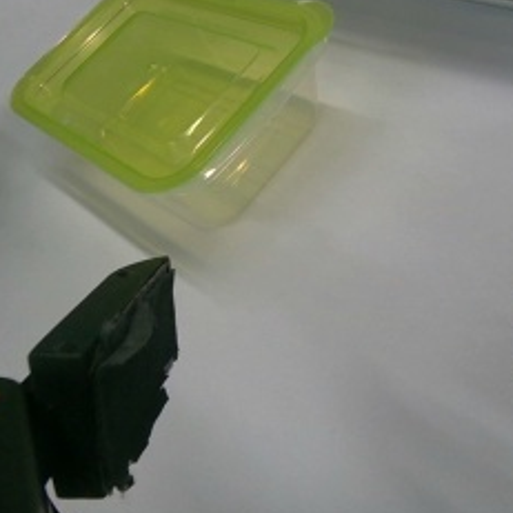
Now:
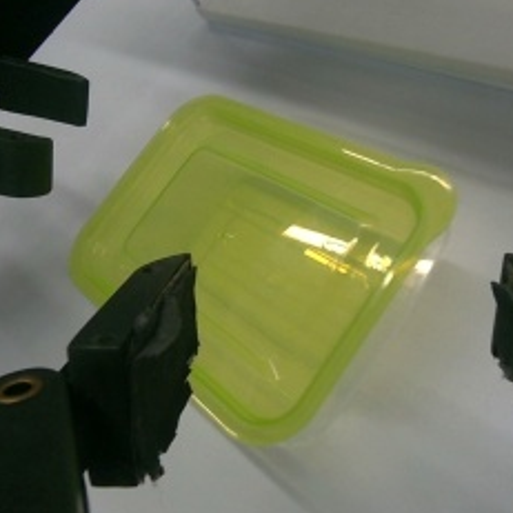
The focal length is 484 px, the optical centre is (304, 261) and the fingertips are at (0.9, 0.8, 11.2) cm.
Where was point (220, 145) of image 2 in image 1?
[158, 10]
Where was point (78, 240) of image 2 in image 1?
[23, 80]
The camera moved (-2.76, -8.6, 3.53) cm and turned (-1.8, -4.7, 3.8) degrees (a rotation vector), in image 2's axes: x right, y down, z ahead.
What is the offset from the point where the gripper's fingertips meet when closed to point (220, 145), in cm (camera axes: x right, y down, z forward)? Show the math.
Same point in image 1: (158, 10)
Lens distortion: small
Without the rotation = (158, 10) rotated by (1.8, 4.7, -3.8) degrees = (182, 5)
Shift in y = 5 - 145 = -140 px
Pixels from centre = 5 - 261 = -256 px
Depth = (focal length * move down - pixels from centre * move ahead) / shift = (484 * (-8.6) - (-256) * 3.53) / (-140) = (-4162.4 - (-903.68)) / (-140) = -3258.72 / (-140) = 23.3 cm
Right of the camera = (x - centre x) * depth / focal length = (220 - 304) * 23.3 / 484 = -4.0 cm
Down from the camera = (y - centre y) * depth / focal length = (145 - 261) * 23.3 / 484 = -5.6 cm
Offset = (right, down, depth) - fingertips = (-4.0, -5.6, 23.3) - (0.9, 0.8, 11.2) = (-4.9, -6.4, 12.1) cm
Between the fingers? no
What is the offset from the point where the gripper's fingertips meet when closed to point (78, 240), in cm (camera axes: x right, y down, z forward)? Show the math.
Same point in image 1: (23, 80)
Lens distortion: small
Without the rotation = (23, 80) rotated by (1.8, 4.7, -3.8) degrees = (60, 88)
Shift in y = 88 - 240 = -152 px
Pixels from centre = 88 - 261 = -173 px
Depth = (focal length * move down - pixels from centre * move ahead) / shift = (484 * (-8.6) - (-173) * 3.53) / (-152) = (-4162.4 - (-610.69)) / (-152) = -3551.71 / (-152) = 23.4 cm
Right of the camera = (x - centre x) * depth / focal length = (78 - 304) * 23.4 / 484 = -10.9 cm
Down from the camera = (y - centre y) * depth / focal length = (240 - 261) * 23.4 / 484 = -1.0 cm
Offset = (right, down, depth) - fingertips = (-10.9, -1.0, 23.4) - (0.9, 0.8, 11.2) = (-11.8, -1.8, 12.2) cm
Between the fingers? no
